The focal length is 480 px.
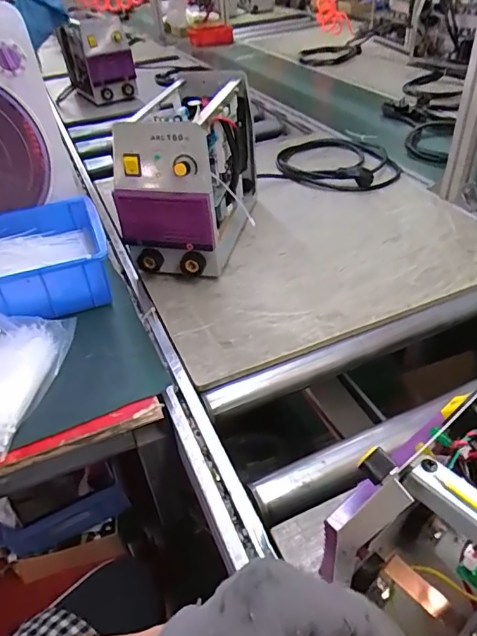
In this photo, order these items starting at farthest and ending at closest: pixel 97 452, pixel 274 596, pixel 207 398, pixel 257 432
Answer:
1. pixel 257 432
2. pixel 207 398
3. pixel 97 452
4. pixel 274 596

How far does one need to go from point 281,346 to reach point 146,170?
31.1cm

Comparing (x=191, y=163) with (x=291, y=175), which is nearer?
(x=191, y=163)

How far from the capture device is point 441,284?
719 mm

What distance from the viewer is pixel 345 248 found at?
808 millimetres

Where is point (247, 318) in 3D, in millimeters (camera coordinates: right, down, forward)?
(13, 1, 699)

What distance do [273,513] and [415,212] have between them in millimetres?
642

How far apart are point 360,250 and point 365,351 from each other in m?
0.213

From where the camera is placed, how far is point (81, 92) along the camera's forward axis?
5.184 feet

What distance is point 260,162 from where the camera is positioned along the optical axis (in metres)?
1.038

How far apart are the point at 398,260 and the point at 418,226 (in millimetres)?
129

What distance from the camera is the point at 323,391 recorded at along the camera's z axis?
861mm

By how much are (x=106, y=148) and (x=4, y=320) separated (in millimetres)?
816

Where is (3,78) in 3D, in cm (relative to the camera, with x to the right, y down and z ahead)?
(-33.4, -34.0, 67.6)

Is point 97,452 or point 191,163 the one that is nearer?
point 97,452

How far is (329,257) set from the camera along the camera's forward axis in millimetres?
783

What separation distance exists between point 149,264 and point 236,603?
56.5 cm

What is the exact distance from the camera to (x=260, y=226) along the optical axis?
0.875 metres

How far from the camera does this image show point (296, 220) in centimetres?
88.5

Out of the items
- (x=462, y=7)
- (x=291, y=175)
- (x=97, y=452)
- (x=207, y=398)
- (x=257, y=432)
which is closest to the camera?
(x=97, y=452)

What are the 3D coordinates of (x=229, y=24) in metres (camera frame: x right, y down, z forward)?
(-0.045, -1.558, 2.521)

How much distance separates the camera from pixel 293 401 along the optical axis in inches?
42.96

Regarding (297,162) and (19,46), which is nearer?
(19,46)
